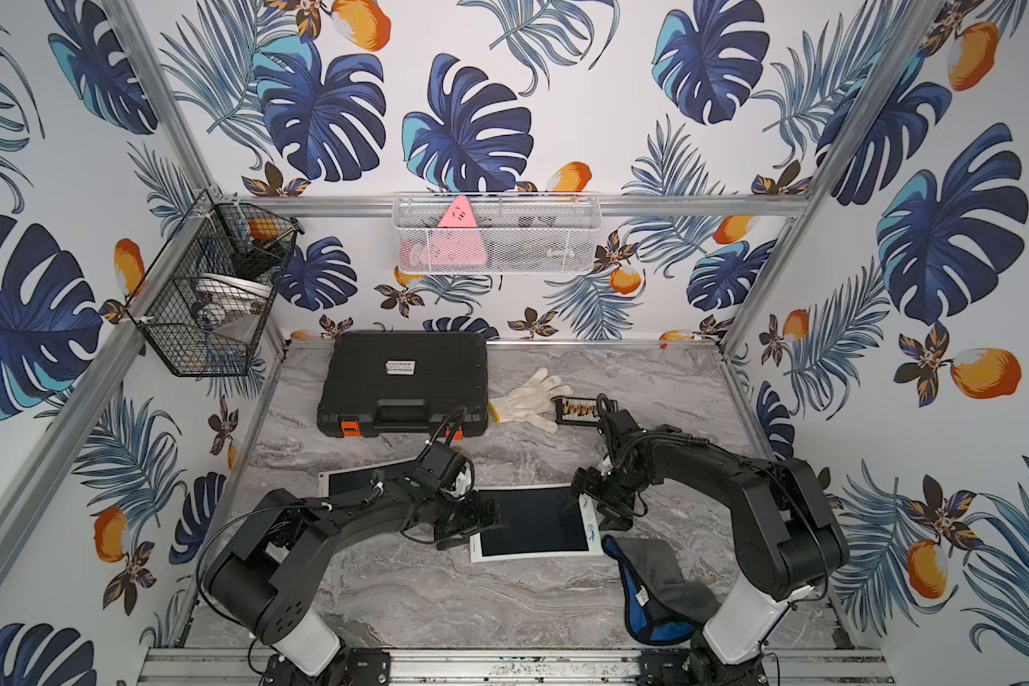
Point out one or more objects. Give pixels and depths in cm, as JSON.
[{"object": "black plastic tool case", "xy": [407, 383], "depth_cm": 107.2}, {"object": "white knit work glove", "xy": [532, 401], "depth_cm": 112.1}, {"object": "aluminium base rail", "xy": [810, 681], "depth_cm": 77.9}]
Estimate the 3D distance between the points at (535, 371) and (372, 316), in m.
0.45
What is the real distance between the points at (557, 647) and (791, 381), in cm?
74.6
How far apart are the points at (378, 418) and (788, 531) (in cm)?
75.9
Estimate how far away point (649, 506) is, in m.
0.96
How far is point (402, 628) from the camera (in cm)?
81.4
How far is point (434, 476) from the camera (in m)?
0.73
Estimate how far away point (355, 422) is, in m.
1.00
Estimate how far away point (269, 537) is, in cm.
50.9
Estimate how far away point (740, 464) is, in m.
0.56
